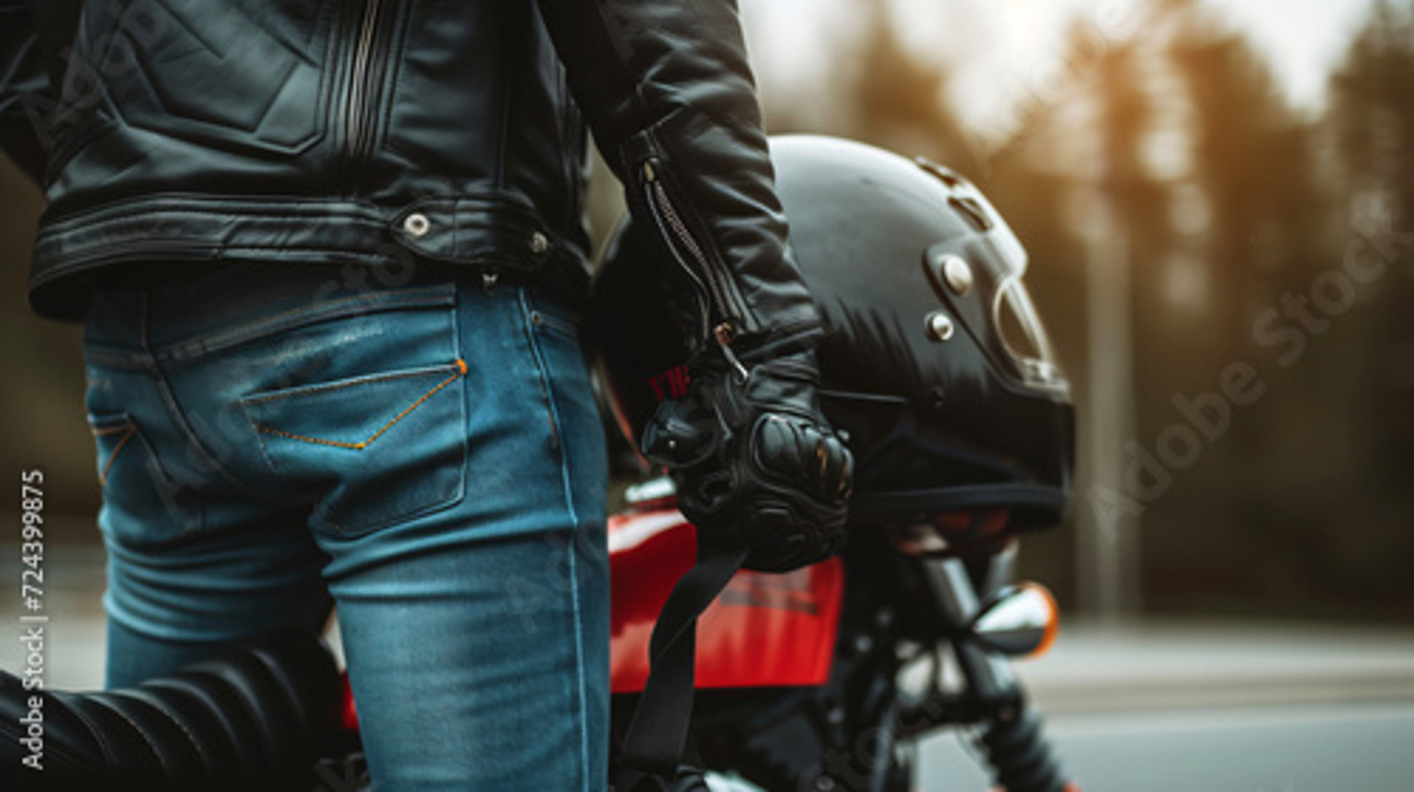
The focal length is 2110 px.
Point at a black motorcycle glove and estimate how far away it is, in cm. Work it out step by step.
Position in the image: (756, 459)
Opposite edges: (694, 363), (818, 561)
Size in pixels = √((818 − 694)² + (561 − 363)²) = 234 px
Real size ≈ 14.3 cm
Distance from the camera = focal length × real size ÷ size in pixels = 2110 × 14.3 ÷ 234 = 128.9 cm
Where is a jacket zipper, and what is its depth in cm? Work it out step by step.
Position in the image: (697, 270)
Opposite edges: (643, 165), (745, 377)
Size in pixels = √((745 − 643)² + (377 − 165)²) = 235 px
Real size ≈ 14.5 cm
Distance from the camera = focal length × real size ÷ size in pixels = 2110 × 14.5 ÷ 235 = 130.2 cm
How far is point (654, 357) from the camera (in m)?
1.51
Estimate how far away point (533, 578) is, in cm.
122.3
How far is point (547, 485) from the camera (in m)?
1.24
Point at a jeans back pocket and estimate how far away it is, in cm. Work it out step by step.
Position in the image: (369, 445)
Opposite edges: (261, 445), (465, 442)
Size in pixels = √((465 − 261)² + (445 − 442)²) = 204 px
Real size ≈ 11.9 cm
Distance from the camera = focal length × real size ÷ size in pixels = 2110 × 11.9 ÷ 204 = 123.1 cm
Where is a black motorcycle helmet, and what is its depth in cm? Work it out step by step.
Position in the image: (886, 340)
Opposite edges: (620, 227), (1073, 437)
Size in pixels = √((1073 − 620)² + (437 − 227)²) = 499 px
Real size ≈ 36.3 cm
Distance from the camera = focal length × real size ÷ size in pixels = 2110 × 36.3 ÷ 499 = 153.5 cm
